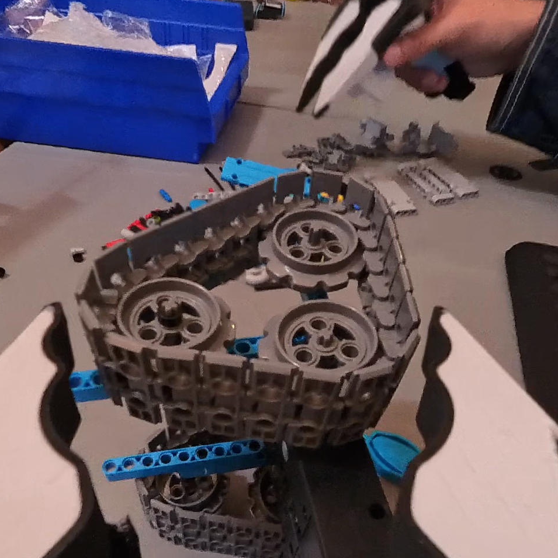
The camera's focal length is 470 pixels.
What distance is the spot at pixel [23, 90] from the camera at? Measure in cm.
47.5 cm from the camera.

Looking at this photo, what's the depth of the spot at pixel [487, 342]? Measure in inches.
Depth: 13.4 in.

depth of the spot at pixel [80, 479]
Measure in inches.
Somewhere near 2.8 in.

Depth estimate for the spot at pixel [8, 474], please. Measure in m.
The spot at pixel [8, 474] sits about 0.071 m away.

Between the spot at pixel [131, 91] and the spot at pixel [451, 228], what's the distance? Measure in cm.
Estimated: 32.2 cm.

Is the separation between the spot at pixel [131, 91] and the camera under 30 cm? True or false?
False

